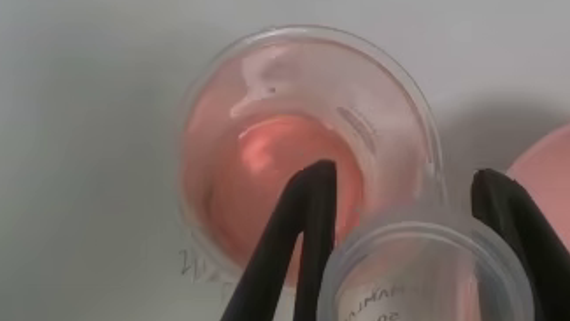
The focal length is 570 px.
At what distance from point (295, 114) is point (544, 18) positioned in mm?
143

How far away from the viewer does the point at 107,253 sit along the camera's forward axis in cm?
26.2

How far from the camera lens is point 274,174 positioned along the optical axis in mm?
269

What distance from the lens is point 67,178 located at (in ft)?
0.872

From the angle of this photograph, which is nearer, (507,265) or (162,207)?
(507,265)

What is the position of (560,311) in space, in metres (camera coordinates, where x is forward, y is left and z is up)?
(0.078, -0.040, -0.022)

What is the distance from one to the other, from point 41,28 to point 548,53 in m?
0.246

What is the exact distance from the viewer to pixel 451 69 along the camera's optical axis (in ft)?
0.936

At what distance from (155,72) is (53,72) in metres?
0.044

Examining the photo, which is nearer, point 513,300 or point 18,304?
point 513,300

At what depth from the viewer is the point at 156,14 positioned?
0.280 metres

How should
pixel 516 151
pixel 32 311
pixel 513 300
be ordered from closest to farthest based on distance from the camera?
pixel 513 300 → pixel 32 311 → pixel 516 151

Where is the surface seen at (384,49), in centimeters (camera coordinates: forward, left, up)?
(28.4, -5.0, 5.5)

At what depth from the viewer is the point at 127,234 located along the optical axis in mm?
263

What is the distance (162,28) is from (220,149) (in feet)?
0.205

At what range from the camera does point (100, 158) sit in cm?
26.8

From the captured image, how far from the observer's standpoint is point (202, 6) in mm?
282

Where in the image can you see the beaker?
(307,153)
